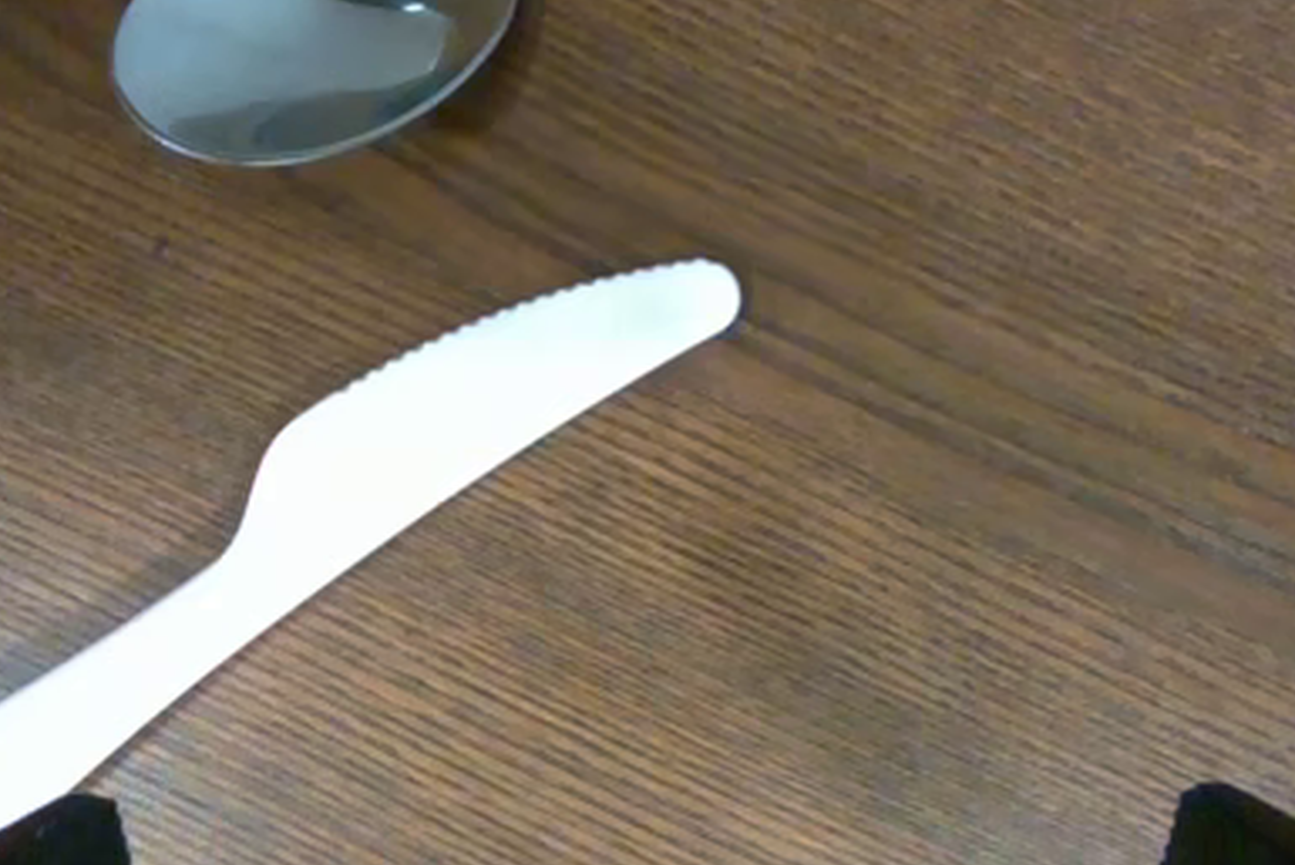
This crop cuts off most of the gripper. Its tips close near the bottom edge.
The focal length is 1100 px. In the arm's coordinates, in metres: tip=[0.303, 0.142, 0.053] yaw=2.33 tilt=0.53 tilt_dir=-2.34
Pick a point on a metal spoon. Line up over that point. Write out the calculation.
Metal spoon: at (321, 18)
Going straight down, the gripper lands at: (662, 726)
Error right in the picture: about -0.048 m
Error up in the picture: about 0.099 m
Picture right, in the arm's axes = (cos(yaw), sin(yaw)) = (cos(2.33), sin(2.33)) = (-0.688, 0.725)
Picture up, in the arm's axes = (-sin(yaw), cos(yaw)) = (-0.725, -0.688)
Move = error right * picture right + error up * picture up = -0.048 * (-0.688, 0.725) + 0.099 * (-0.725, -0.688) = (-0.039, -0.103) m
New position = tip + move = (0.303, 0.142) + (-0.039, -0.103) = (0.264, 0.039) m
Length of the move = sqrt((-0.039)^2 + (-0.103)^2) = 0.110 m
Lined up before moving (within 0.02 m)? 0.110 >= 0.02, so no
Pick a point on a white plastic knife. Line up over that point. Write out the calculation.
White plastic knife: at (432, 422)
Going straight down, the gripper lands at: (662, 726)
Error right in the picture: about -0.034 m
Error up in the picture: about 0.044 m
Picture right, in the arm's axes = (cos(yaw), sin(yaw)) = (cos(2.33), sin(2.33)) = (-0.688, 0.725)
Picture up, in the arm's axes = (-sin(yaw), cos(yaw)) = (-0.725, -0.688)
Move = error right * picture right + error up * picture up = -0.034 * (-0.688, 0.725) + 0.044 * (-0.725, -0.688) = (-0.009, -0.055) m
New position = tip + move = (0.303, 0.142) + (-0.009, -0.055) = (0.294, 0.087) m
Length of the move = sqrt((-0.009)^2 + (-0.055)^2) = 0.056 m
Lined up before moving (within 0.02 m)? 0.056 >= 0.02, so no
